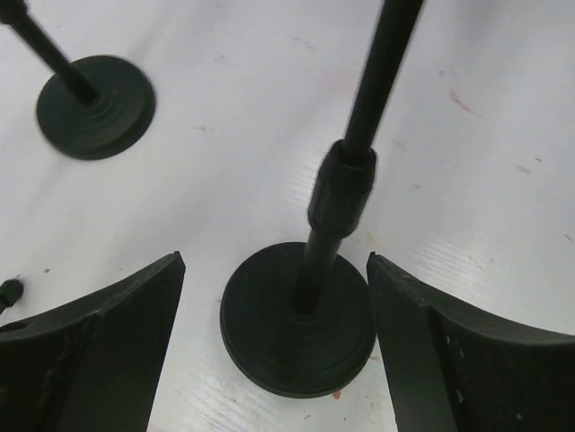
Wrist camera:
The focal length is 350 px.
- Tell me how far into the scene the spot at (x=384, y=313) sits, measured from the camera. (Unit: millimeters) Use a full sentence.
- The range from the camera to the spot at (x=384, y=313) is 123 mm.
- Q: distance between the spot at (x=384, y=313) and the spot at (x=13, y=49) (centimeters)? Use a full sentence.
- As the crow flies, the spot at (x=384, y=313) to the spot at (x=13, y=49) is 45.9 cm.
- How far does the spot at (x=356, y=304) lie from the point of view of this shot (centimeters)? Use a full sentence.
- The distance between the lens and the spot at (x=356, y=304) is 26.0 cm.
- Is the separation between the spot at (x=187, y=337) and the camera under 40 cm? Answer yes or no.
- yes
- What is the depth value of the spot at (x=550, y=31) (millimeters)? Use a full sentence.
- In camera coordinates, the spot at (x=550, y=31) has a depth of 346 mm.
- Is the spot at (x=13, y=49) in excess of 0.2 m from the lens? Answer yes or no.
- yes
